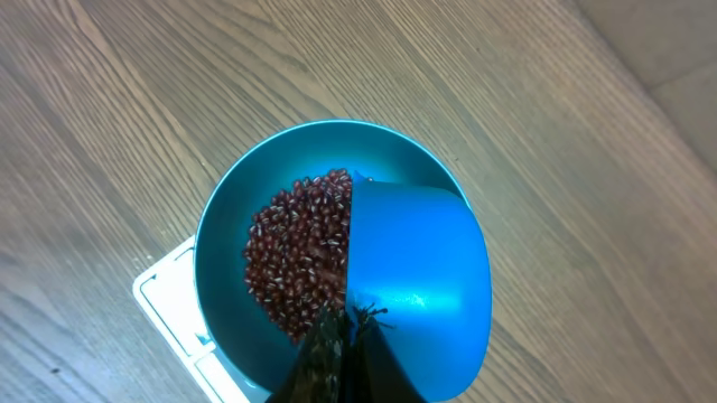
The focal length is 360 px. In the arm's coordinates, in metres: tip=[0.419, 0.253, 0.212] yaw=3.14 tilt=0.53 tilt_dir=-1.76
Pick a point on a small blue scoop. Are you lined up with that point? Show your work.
Small blue scoop: pixel (419, 272)
Spot straight below the gripper: (331, 269)
Offset right in the picture ≈ 0.021 m
Offset up in the picture ≈ 0.014 m
Picture right, in the arm's axes = (cos(yaw), sin(yaw)) = (cos(3.14), sin(3.14)) = (-1.000, 0.002)
Picture up, in the arm's axes = (-sin(yaw), cos(yaw)) = (-0.002, -1.000)
Move = offset right × picture right + offset up × picture up = 0.021 × (-1.000, 0.002) + 0.014 × (-0.002, -1.000) = (-0.021, -0.014) m
Target = tip + move = (0.419, 0.253) + (-0.021, -0.014) = (0.398, 0.239) m
Length of the move = √((-0.021)² + (-0.014)²) = 0.025 m
Lined up (within 0.02 m)? 0.025 ≥ 0.02, so no
